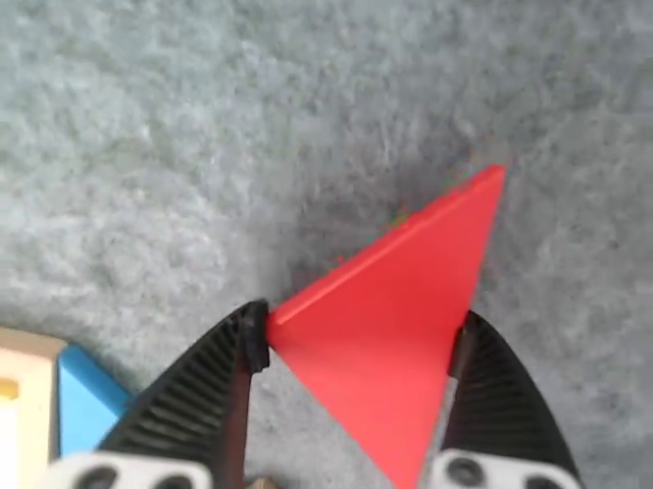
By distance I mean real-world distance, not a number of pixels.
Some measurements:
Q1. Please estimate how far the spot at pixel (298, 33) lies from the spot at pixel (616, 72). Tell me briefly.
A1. It's about 7.4 centimetres.

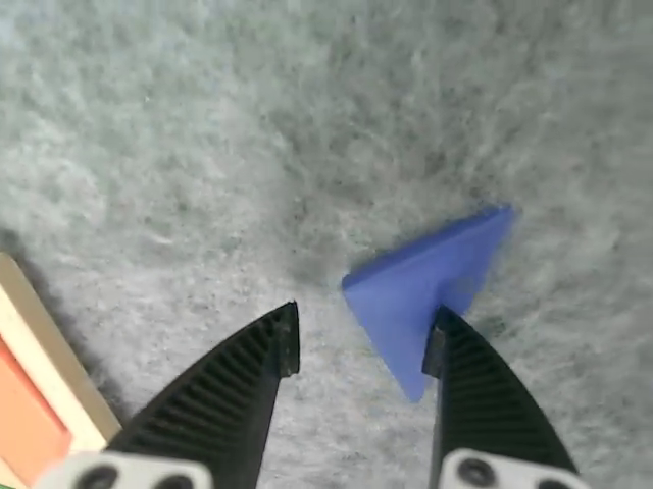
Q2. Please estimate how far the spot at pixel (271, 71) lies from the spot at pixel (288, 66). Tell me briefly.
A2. It's about 0.4 centimetres.

